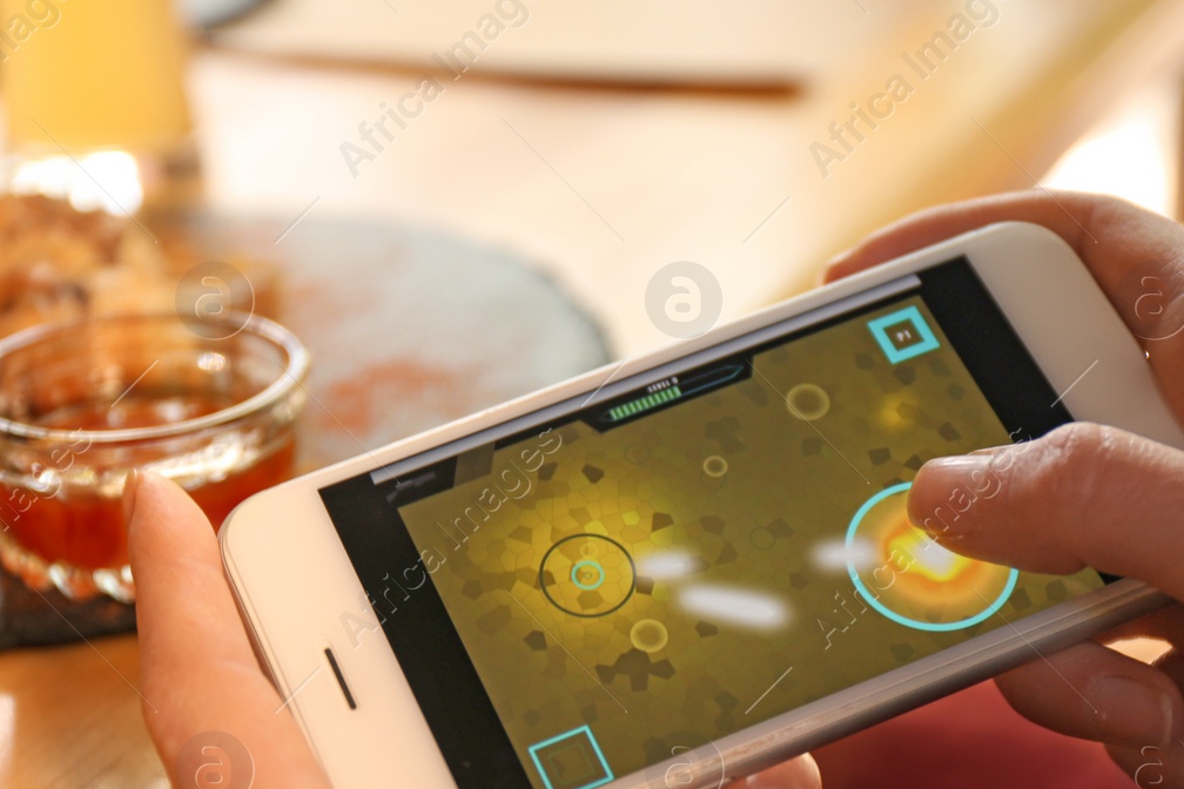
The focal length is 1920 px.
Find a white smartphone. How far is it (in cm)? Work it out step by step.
Location: (680, 554)
Edge pixels: (304, 720), (1138, 359)
Apparent span = sqrt((1138 - 304)^2 + (720 - 359)^2) = 909 px
Real span: about 11.3 cm
Depth = focal length * real span / apparent span = 1920 * 11.3 / 909 = 23.9 cm
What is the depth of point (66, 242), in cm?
30.9
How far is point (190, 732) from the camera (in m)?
0.216
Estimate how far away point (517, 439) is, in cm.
24.6
